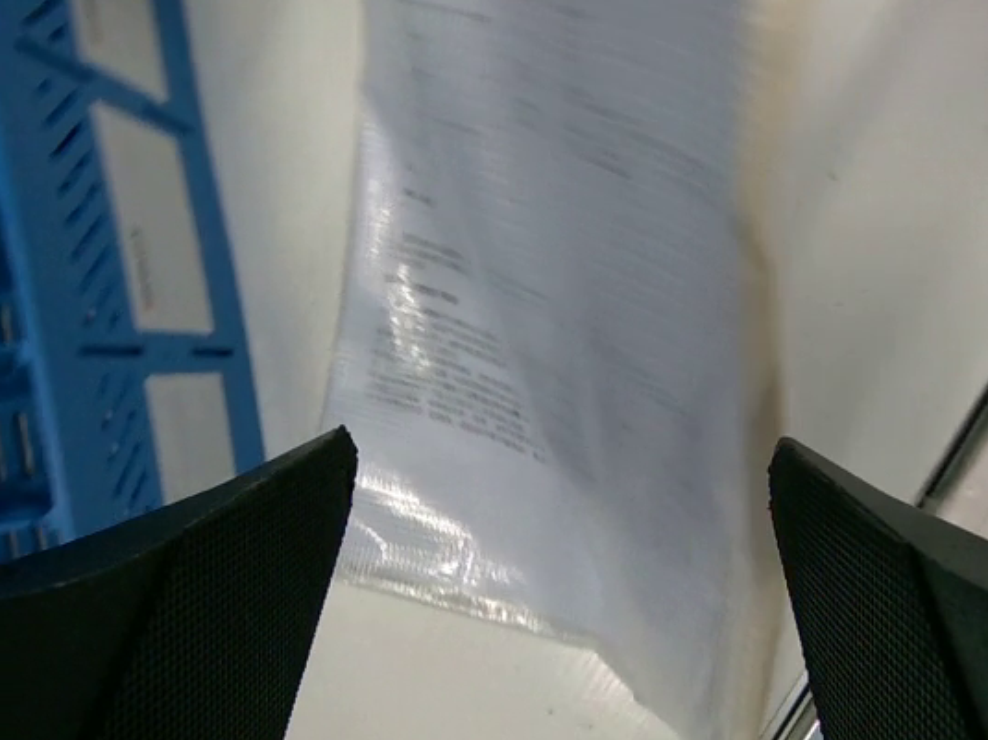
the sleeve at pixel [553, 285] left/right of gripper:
left
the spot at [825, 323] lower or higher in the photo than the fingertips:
higher
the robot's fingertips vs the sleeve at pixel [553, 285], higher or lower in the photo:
lower
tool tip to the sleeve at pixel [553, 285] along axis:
16.0 cm
